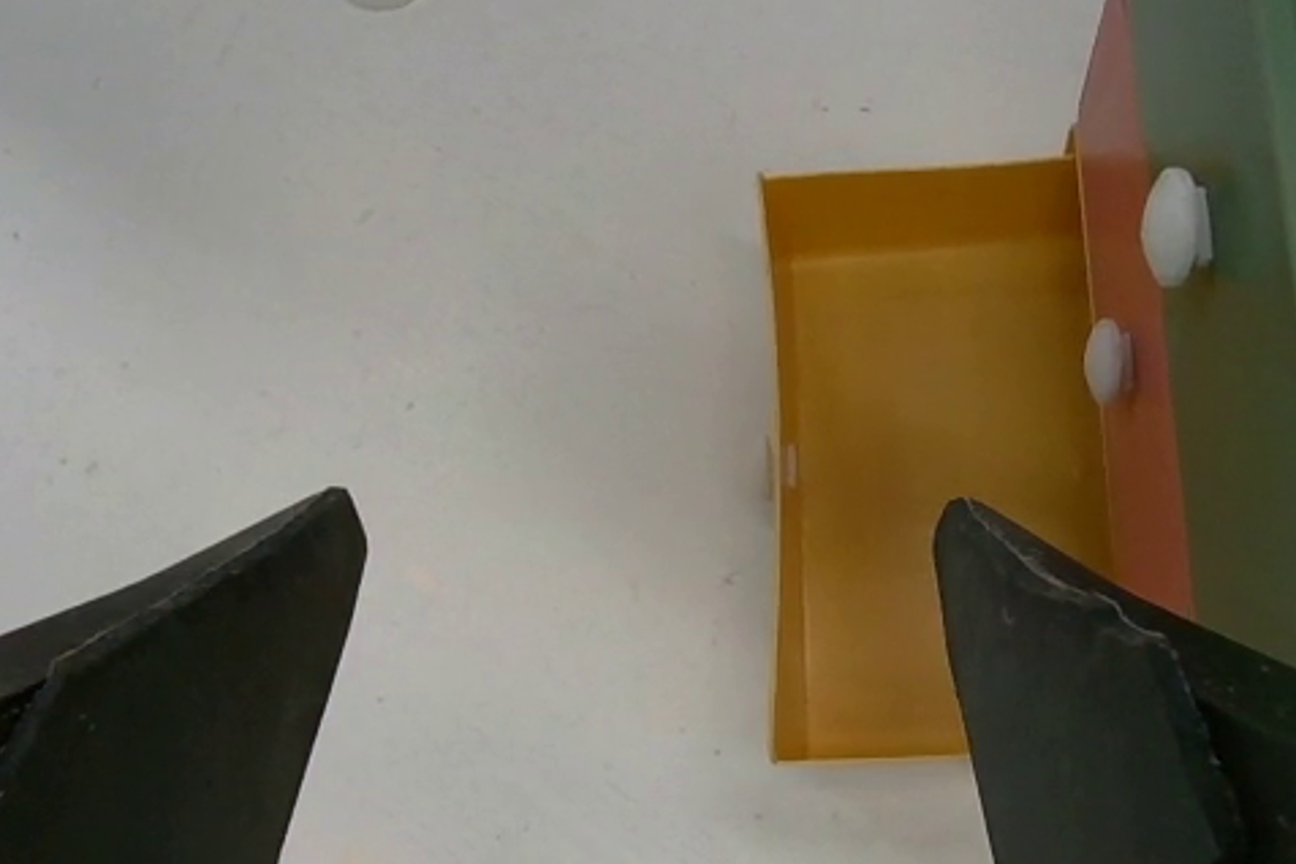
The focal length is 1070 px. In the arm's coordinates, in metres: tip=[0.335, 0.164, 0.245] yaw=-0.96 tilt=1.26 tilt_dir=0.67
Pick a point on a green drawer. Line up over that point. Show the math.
Green drawer: at (1243, 400)
Spot straight below the gripper: (785, 684)
Gap right in the picture: about 0.092 m
Gap up in the picture: about 0.026 m
Picture right, in the arm's axes = (cos(yaw), sin(yaw)) = (cos(-0.96), sin(-0.96)) = (0.574, -0.819)
Picture up, in the arm's axes = (-sin(yaw), cos(yaw)) = (0.819, 0.574)
Move = gap right * picture right + gap up * picture up = 0.092 * (0.574, -0.819) + 0.026 * (0.819, 0.574) = (0.074, -0.060) m
Target = tip + move = (0.335, 0.164) + (0.074, -0.060) = (0.409, 0.104) m
Distance to move = sqrt(0.074^2 + (-0.060)^2) = 0.095 m
Lined up to begin with (within 0.02 m)? 0.095 >= 0.02, so no
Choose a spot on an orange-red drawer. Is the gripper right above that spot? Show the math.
Orange-red drawer: at (1145, 504)
Spot straight below the gripper: (785, 684)
Gap right in the picture: about 0.091 m
Gap up in the picture: about 0.028 m
Picture right, in the arm's axes = (cos(yaw), sin(yaw)) = (cos(-0.96), sin(-0.96)) = (0.574, -0.819)
Picture up, in the arm's axes = (-sin(yaw), cos(yaw)) = (0.819, 0.574)
Move = gap right * picture right + gap up * picture up = 0.091 * (0.574, -0.819) + 0.028 * (0.819, 0.574) = (0.075, -0.058) m
Target = tip + move = (0.335, 0.164) + (0.075, -0.058) = (0.410, 0.106) m
Distance to move = sqrt(0.075^2 + (-0.058)^2) = 0.095 m
Lined up (within 0.02 m)? 0.095 >= 0.02, so no
